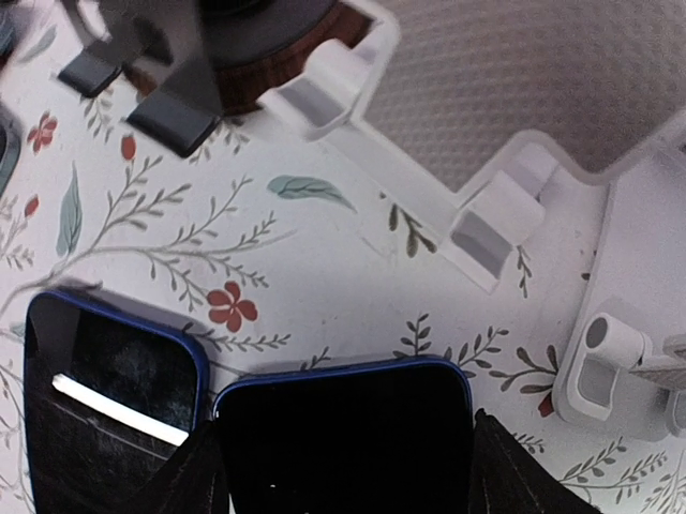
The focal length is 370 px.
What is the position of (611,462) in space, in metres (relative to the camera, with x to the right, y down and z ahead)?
(0.098, 0.076, 0.094)

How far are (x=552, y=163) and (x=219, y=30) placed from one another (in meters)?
0.105

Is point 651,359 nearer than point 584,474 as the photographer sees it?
Yes

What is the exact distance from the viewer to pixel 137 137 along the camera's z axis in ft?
0.331

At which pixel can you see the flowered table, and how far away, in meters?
(322,257), 0.098 meters

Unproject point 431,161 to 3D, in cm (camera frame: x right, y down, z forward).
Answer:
(1.9, -2.1, 7.7)

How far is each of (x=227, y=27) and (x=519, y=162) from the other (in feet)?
0.307

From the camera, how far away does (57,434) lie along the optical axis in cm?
9.1

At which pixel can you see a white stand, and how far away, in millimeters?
(482,214), 78 millimeters

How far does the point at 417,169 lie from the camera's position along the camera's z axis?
0.267ft

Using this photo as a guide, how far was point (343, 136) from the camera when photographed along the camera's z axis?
8.8cm

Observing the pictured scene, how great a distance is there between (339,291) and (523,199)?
0.052m

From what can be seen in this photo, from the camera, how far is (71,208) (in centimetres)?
10.0

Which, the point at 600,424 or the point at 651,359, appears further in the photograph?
the point at 600,424

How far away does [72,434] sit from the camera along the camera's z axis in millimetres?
91

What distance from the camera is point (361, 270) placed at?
0.322ft

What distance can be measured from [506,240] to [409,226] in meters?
0.028

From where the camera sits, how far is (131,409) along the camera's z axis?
92 millimetres
